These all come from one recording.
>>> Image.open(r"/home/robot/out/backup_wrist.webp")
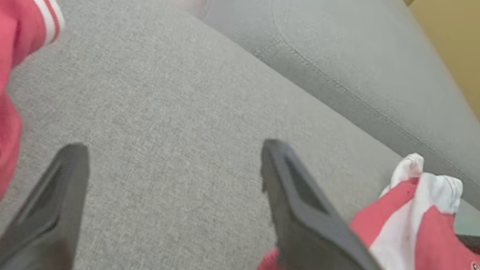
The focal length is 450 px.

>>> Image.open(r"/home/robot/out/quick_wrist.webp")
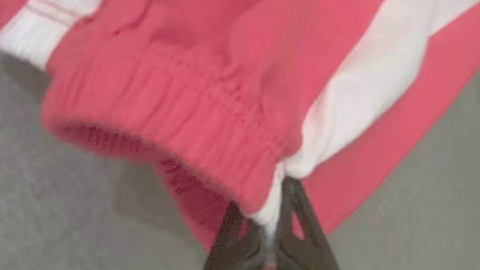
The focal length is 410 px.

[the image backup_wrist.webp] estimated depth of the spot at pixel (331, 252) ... 8 cm
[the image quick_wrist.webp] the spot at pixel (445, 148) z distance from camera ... 30 cm
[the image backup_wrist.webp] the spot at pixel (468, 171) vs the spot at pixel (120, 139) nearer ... The spot at pixel (120, 139)
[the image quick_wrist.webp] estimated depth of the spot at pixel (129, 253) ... 16 cm
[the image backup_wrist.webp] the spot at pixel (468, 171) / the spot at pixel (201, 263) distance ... 66 cm
